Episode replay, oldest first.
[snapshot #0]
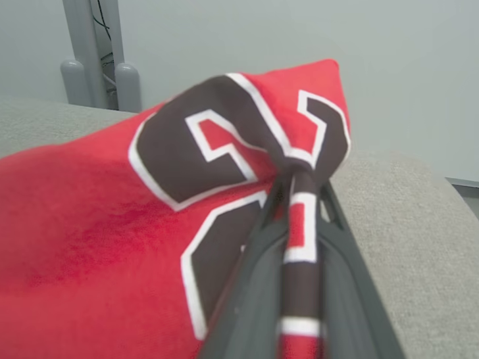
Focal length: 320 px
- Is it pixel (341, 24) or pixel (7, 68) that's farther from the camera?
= pixel (7, 68)
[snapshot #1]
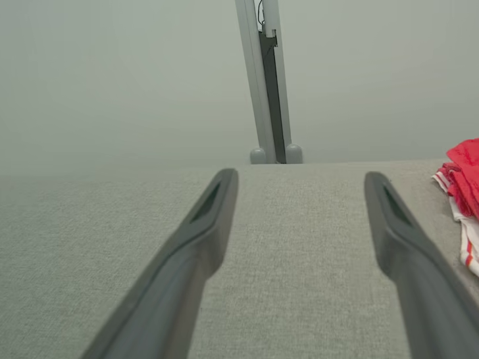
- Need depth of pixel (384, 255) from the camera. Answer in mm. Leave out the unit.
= 80
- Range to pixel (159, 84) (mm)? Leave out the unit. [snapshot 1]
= 746
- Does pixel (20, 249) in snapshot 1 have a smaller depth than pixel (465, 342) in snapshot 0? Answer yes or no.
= no
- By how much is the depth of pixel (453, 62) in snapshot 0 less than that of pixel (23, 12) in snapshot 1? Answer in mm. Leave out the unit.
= 212
